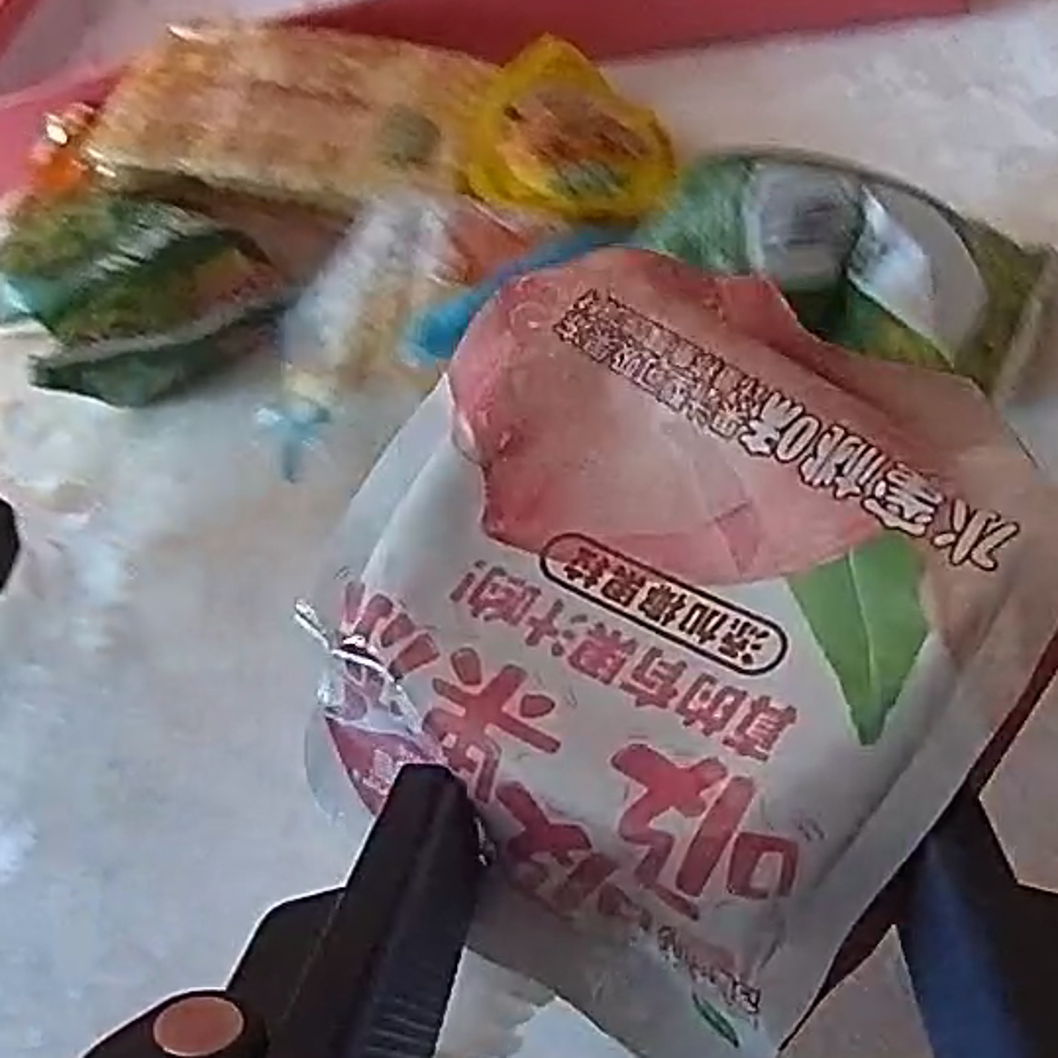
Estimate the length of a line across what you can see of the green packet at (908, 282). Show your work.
Real span ≈ 5.4 cm
Edge pixels: (682, 180), (1034, 339)
Span in the image = sqrt((1034 - 682)^2 + (339 - 180)^2) = 386 px
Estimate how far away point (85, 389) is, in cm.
21.1
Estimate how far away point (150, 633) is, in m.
0.193
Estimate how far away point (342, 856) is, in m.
0.161
